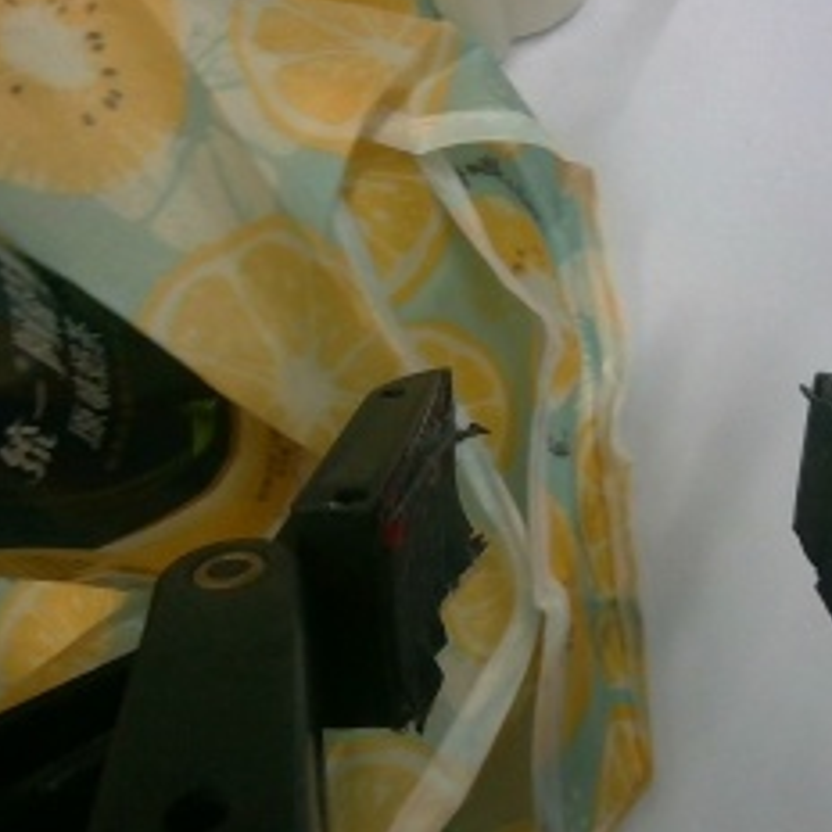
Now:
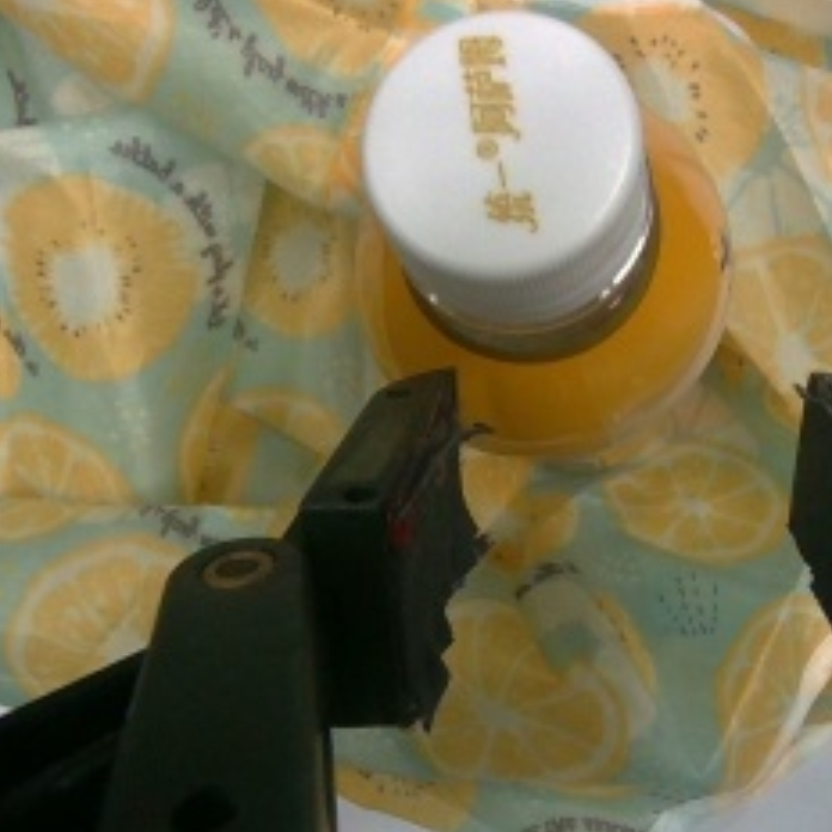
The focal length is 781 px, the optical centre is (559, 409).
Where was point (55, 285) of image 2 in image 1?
out of view
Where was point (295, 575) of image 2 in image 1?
on the gripper
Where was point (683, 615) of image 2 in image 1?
hidden
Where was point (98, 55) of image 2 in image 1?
out of view
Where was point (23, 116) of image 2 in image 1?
out of view
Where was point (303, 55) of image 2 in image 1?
out of view
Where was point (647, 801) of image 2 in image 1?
out of view
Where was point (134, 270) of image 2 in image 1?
out of view
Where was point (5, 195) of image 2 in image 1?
out of view
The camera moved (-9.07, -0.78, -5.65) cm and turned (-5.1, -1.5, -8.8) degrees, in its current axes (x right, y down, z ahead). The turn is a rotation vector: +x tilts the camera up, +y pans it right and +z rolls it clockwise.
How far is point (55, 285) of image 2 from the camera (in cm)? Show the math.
Same point in image 1: out of view, so can't triangulate
Depth ≈ 18.2 cm
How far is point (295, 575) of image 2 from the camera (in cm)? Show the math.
Same point in image 1: it moves with the camera, so can't triangulate
Depth ≈ 7.0 cm
